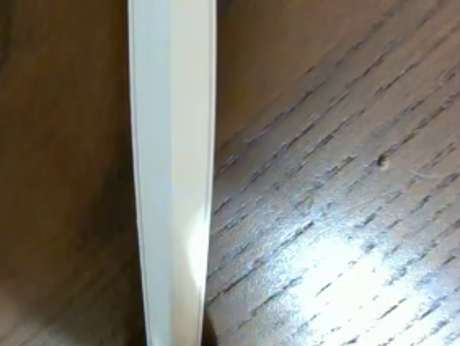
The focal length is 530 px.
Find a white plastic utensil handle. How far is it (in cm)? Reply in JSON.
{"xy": [176, 181], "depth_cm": 8.0}
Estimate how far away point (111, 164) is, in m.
0.079
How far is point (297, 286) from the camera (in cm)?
8.9
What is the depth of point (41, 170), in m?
0.080
